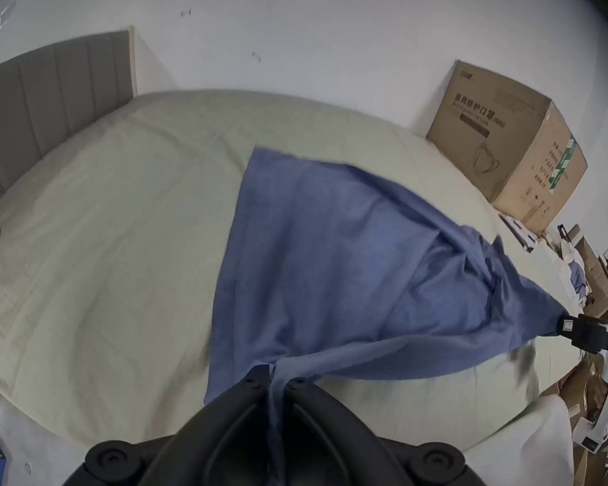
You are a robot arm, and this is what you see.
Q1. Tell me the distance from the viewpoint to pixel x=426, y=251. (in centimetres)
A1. ~31.1 centimetres

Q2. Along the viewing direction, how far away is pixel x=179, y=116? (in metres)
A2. ~0.529 metres

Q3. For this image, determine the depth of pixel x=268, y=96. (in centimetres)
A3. ~82.6 centimetres

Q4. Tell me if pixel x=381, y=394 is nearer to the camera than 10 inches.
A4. Yes

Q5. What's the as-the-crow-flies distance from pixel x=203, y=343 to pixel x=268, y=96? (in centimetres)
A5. ~95.6 centimetres

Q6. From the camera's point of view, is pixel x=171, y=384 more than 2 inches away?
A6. Yes

